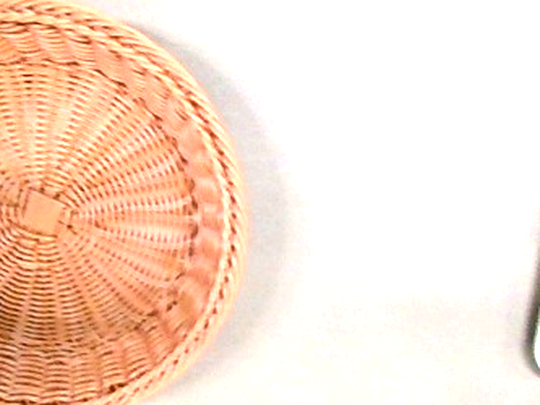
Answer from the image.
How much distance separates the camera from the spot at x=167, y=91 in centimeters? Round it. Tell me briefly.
Around 41 cm.

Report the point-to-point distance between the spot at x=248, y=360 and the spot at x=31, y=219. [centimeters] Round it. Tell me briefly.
approx 20 cm

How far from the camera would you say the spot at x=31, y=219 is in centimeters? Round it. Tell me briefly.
45 cm.

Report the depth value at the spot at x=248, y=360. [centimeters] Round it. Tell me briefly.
50 cm, roughly.

